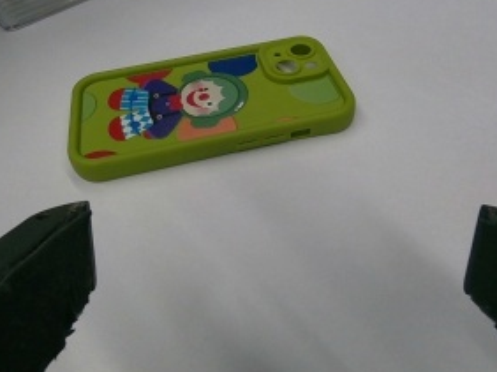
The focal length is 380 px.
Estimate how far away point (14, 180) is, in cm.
19.8
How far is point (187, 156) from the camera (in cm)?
19.3
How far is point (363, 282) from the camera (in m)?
0.153
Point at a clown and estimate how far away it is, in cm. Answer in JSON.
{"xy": [208, 99], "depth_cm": 21.0}
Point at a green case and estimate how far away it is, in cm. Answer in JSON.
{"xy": [164, 113], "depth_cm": 20.5}
